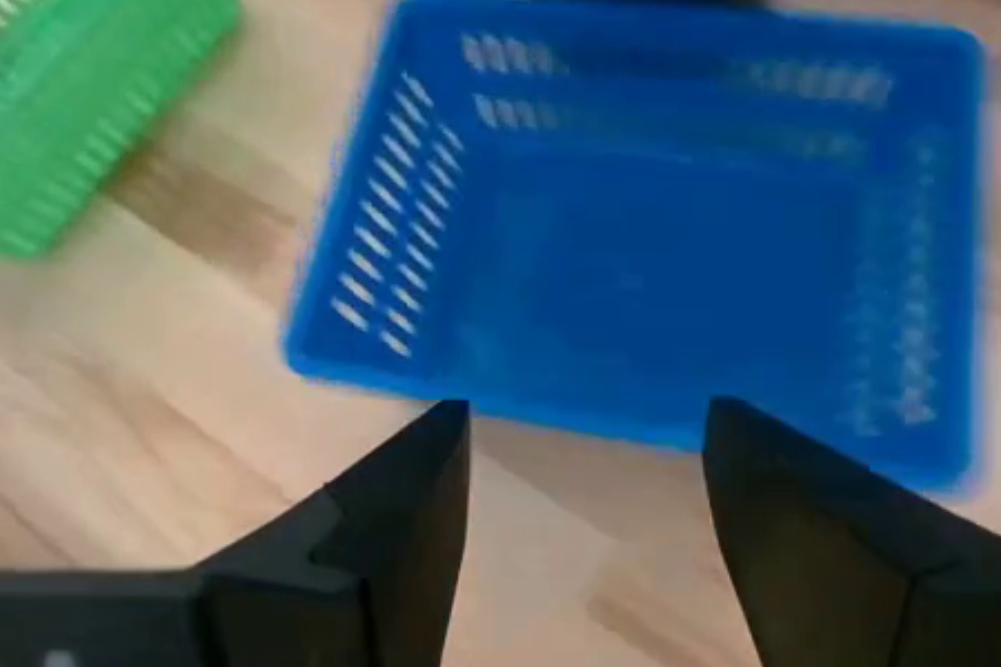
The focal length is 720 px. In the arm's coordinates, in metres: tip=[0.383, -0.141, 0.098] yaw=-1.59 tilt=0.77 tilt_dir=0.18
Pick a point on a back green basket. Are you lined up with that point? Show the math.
Back green basket: pixel (21, 21)
Going straight down, the gripper lands at: (631, 511)
Gap right in the image ~ -0.251 m
Gap up in the image ~ 0.208 m
Image right, in the arm's axes = (cos(yaw), sin(yaw)) = (cos(-1.59), sin(-1.59)) = (-0.019, -1.000)
Image up, in the arm's axes = (-sin(yaw), cos(yaw)) = (1.000, -0.019)
Move = gap right * image right + gap up * image up = -0.251 * (-0.019, -1.000) + 0.208 * (1.000, -0.019) = (0.213, 0.247) m
Target = tip + move = (0.383, -0.141) + (0.213, 0.247) = (0.596, 0.106) m
Distance to move = sqrt(0.213**2 + 0.247**2) = 0.326 m
Lined up (within 0.02 m)? 0.326 >= 0.02, so no
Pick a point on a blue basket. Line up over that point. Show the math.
Blue basket: pixel (650, 225)
Going straight down, the gripper lands at: (631, 511)
Gap right in the image ~ 0.011 m
Gap up in the image ~ 0.090 m
Image right, in the arm's axes = (cos(yaw), sin(yaw)) = (cos(-1.59), sin(-1.59)) = (-0.019, -1.000)
Image up, in the arm's axes = (-sin(yaw), cos(yaw)) = (1.000, -0.019)
Move = gap right * image right + gap up * image up = 0.011 * (-0.019, -1.000) + 0.090 * (1.000, -0.019) = (0.090, -0.013) m
Target = tip + move = (0.383, -0.141) + (0.090, -0.013) = (0.473, -0.154) m
Distance to move = sqrt(0.090**2 + (-0.013)**2) = 0.091 m
Already lined up (within 0.02 m)? 0.091 >= 0.02, so no
